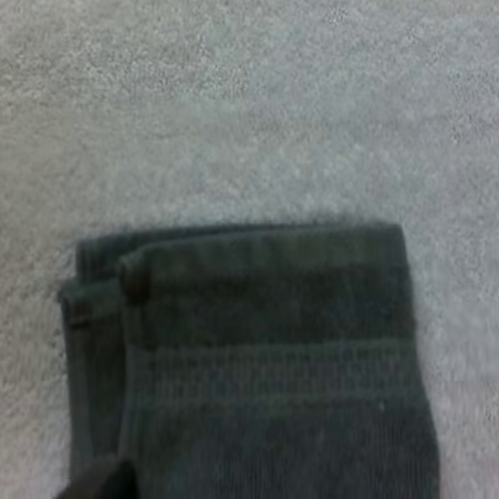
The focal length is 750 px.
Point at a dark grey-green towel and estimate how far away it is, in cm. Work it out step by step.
Location: (276, 381)
Opposite edges: (127, 361), (417, 361)
Size in the image = 417 - 127 = 290 px
Real size ≈ 11.4 cm
Distance from the camera = focal length · real size / size in the image = 750 · 11.4 / 290 = 29.5 cm
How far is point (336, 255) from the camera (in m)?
0.304
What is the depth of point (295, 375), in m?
0.297
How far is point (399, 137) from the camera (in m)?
0.314
